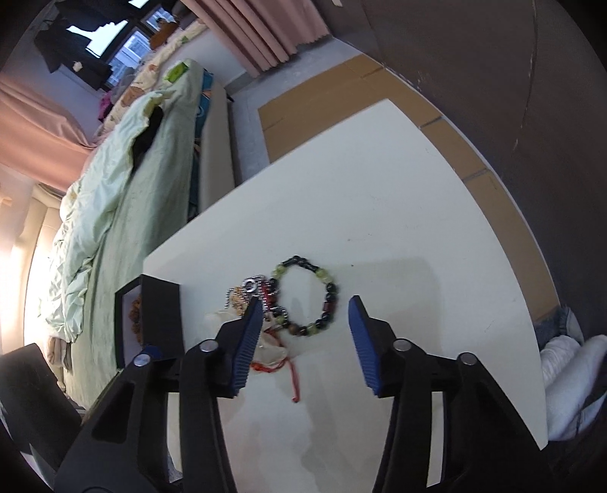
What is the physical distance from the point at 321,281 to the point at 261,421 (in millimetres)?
144

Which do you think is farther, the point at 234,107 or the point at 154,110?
the point at 234,107

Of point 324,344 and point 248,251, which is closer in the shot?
point 324,344

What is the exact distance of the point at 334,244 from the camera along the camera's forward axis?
7.47 inches

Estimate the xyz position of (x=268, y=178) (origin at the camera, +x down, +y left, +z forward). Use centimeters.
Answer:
(-7.3, 4.0, 25.3)

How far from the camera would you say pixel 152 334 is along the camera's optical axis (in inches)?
8.06

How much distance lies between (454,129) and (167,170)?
0.888 metres

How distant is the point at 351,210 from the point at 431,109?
785 mm

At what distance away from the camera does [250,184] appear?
264mm

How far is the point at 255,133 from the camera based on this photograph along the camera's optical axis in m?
1.072

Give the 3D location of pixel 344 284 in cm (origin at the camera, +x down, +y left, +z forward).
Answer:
(3.2, -3.1, 17.5)

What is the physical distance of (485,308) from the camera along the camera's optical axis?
0.385ft

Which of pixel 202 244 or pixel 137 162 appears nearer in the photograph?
pixel 202 244

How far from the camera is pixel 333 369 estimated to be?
157mm

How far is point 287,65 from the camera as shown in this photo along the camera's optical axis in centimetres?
120.8

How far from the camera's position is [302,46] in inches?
48.83

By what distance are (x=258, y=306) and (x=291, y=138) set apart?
945 millimetres
